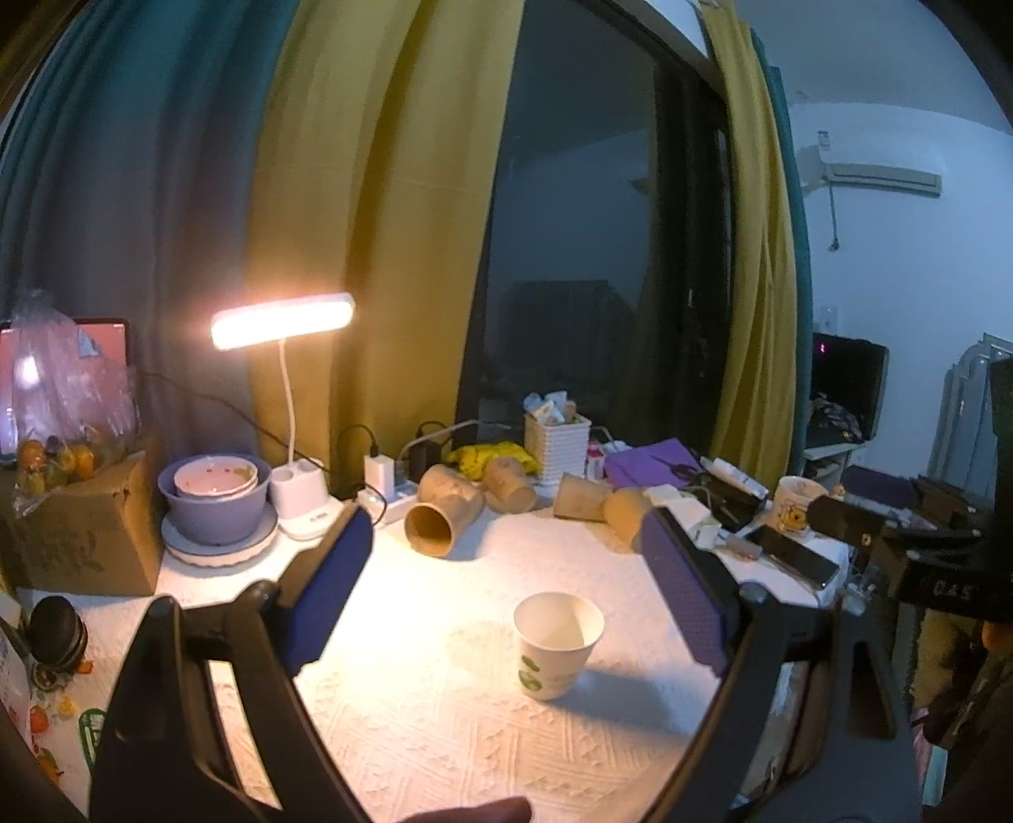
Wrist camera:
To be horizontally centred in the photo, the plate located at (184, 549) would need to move right.
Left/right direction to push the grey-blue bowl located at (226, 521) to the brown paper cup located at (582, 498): right.
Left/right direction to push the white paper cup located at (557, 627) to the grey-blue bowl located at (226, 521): left.
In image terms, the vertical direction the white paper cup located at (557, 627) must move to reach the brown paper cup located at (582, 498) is up.
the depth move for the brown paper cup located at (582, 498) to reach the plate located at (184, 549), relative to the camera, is closer
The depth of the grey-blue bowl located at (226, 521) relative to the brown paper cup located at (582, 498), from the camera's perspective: closer.
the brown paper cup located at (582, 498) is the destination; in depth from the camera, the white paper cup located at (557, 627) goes farther
